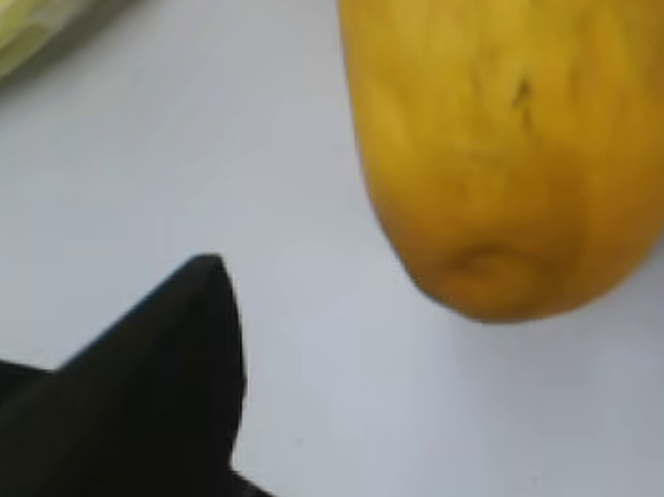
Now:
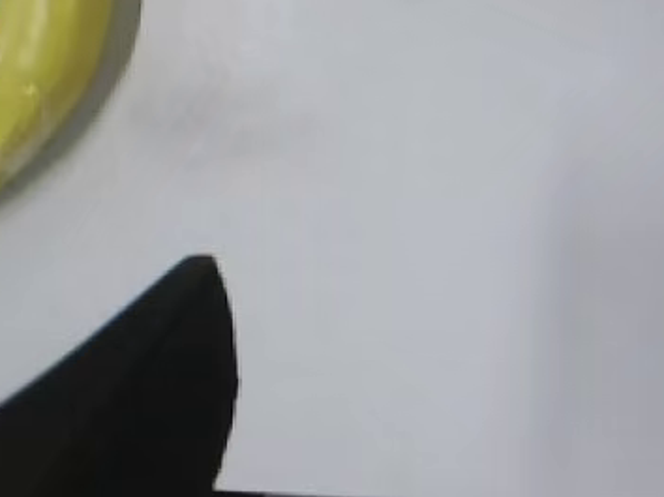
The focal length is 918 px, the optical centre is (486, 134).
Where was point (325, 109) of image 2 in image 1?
out of view
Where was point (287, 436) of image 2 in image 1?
[464, 456]
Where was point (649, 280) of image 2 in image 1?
out of view
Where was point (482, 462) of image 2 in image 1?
out of view
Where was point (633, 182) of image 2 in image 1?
out of view
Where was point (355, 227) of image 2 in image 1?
hidden
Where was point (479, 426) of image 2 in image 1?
out of view
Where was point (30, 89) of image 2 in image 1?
out of view
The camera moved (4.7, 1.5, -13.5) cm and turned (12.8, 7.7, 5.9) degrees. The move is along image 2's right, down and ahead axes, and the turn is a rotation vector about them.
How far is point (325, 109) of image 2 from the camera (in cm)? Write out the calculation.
In image 1: out of view, so can't triangulate
Estimated depth ~ 31.4 cm
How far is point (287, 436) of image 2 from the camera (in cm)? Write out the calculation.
In image 1: (464, 456)
Lens distortion: small
Corrected for the turn = (464, 456) rotated by (-12.8, -7.7, -5.9) degrees = (379, 723)
Disparity in y = 723 - 436 = 287 px
Pixels from centre = 723 - 134 = 589 px
Depth = (focal length * move down - pixels from centre * move ahead) / disparity = (918 * 1.5 - 589 * (-13.5)) / 287 = (1377 - (-7951.5)) / 287 = 9328.5 / 287 = 32.5 cm
